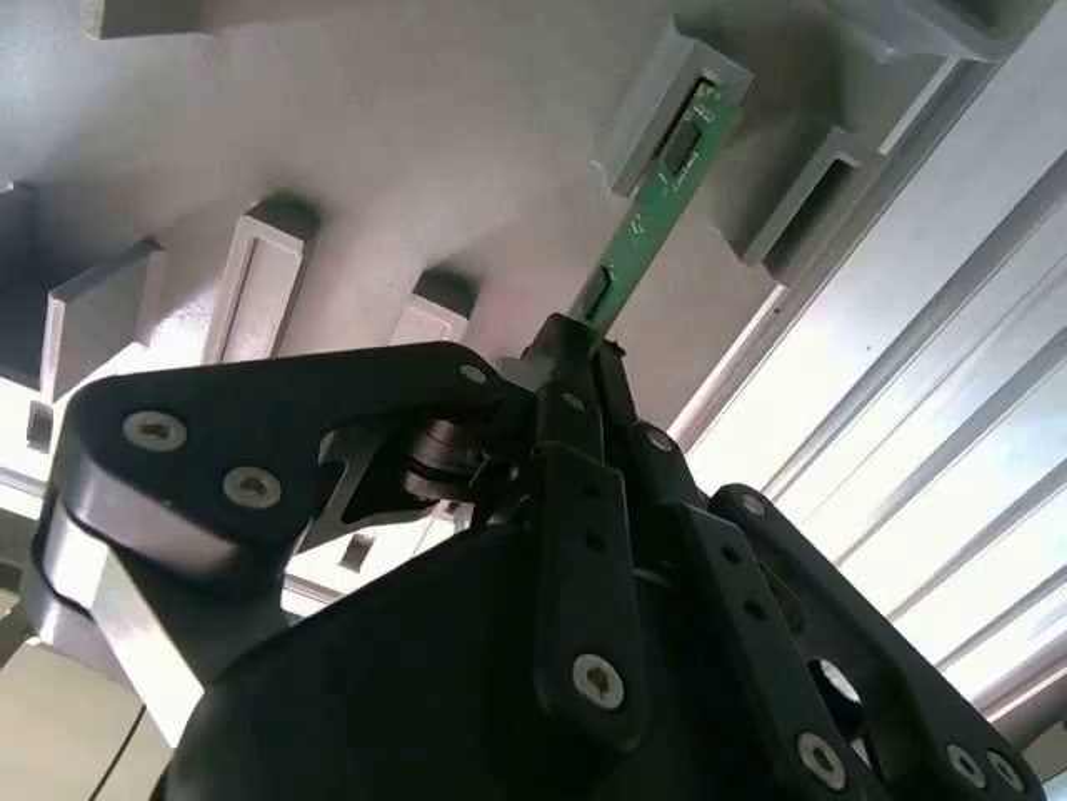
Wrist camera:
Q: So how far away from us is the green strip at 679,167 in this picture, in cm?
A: 14.8 cm.
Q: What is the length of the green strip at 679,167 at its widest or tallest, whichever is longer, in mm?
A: My estimate is 58 mm.
